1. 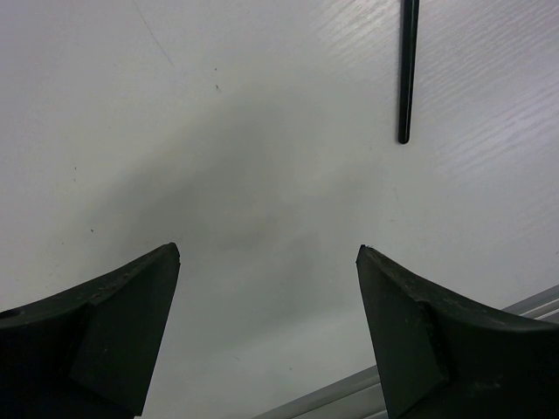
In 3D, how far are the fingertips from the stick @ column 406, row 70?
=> 0.111 meters
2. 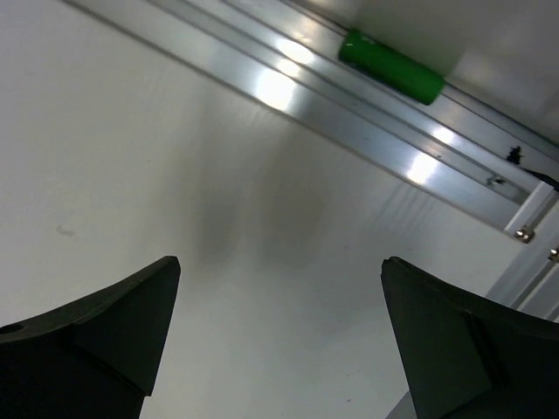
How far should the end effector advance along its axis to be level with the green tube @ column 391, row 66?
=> 0.120 meters
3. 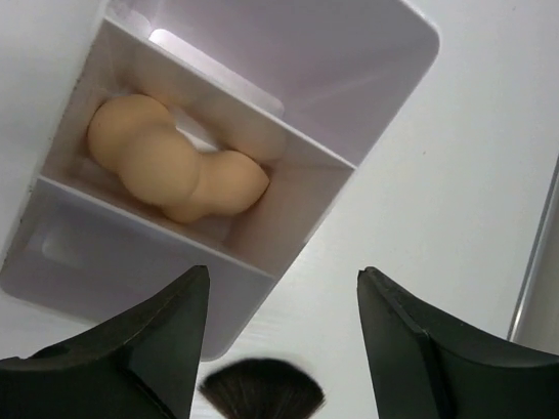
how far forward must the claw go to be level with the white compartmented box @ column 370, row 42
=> 0.063 meters
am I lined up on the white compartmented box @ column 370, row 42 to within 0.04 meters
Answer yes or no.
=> No
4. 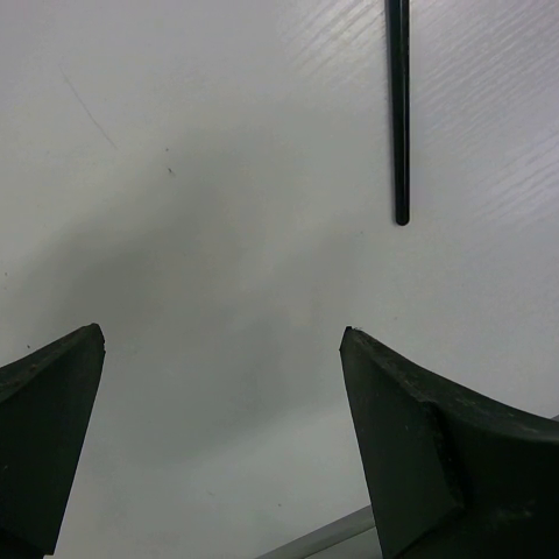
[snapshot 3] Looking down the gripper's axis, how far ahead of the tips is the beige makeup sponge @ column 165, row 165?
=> 0.042 meters
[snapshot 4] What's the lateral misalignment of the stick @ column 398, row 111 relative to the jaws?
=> Right 0.069 meters
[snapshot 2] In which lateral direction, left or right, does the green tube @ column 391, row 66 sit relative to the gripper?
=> Right
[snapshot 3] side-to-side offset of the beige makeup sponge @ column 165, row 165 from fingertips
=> Left 0.048 meters
